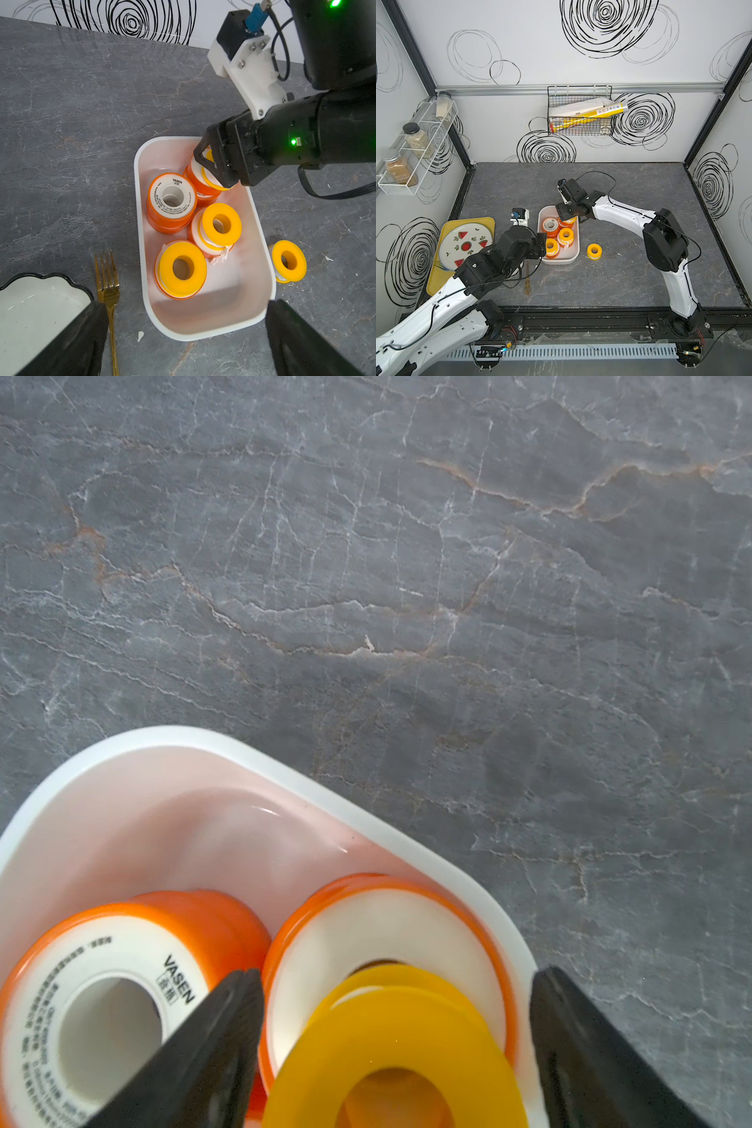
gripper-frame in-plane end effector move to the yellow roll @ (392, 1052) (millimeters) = left by 1 and down by 9
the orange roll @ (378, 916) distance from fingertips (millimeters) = 29
